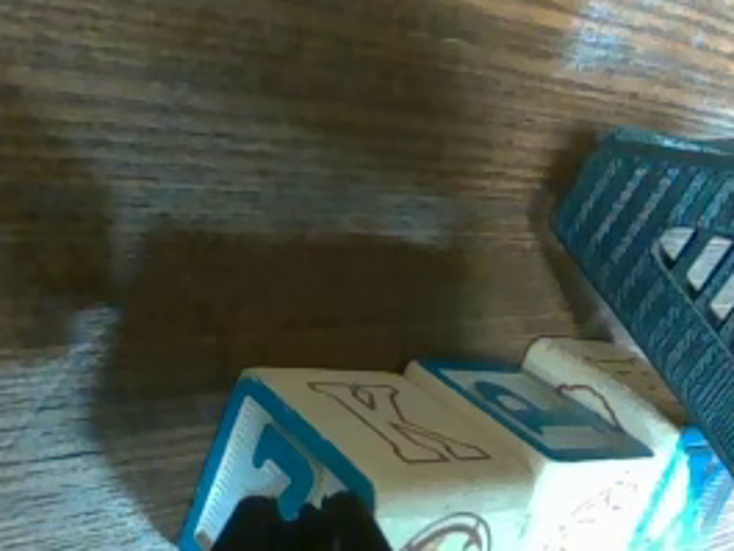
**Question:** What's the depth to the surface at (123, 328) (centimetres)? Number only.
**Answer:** 10.6

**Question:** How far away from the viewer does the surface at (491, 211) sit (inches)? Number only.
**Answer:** 5.5

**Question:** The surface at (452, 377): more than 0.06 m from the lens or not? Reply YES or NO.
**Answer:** YES

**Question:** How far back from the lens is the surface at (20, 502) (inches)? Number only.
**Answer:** 4.2

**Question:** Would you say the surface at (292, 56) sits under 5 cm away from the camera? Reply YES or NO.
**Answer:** NO

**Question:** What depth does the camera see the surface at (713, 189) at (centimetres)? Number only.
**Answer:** 12.6

